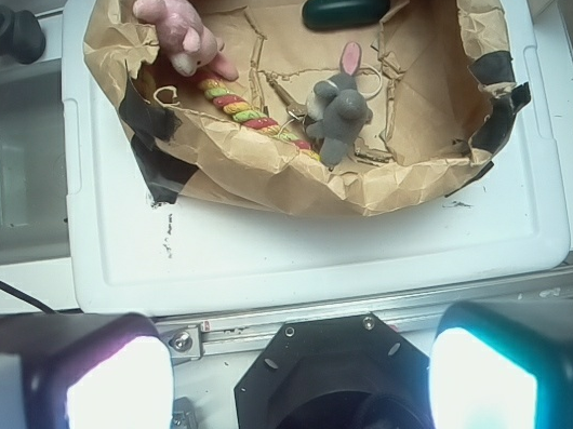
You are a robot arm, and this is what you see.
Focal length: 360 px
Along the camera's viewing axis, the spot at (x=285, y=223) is 31 centimeters out.
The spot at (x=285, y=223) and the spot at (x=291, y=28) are 17 centimeters apart.
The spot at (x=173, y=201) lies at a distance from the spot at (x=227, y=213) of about 5 centimeters.
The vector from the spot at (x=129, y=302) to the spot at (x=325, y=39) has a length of 28 centimeters.
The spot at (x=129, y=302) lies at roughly 31 centimeters from the camera.
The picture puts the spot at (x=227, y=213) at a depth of 31 centimeters.
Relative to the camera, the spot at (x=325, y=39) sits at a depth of 30 centimeters.
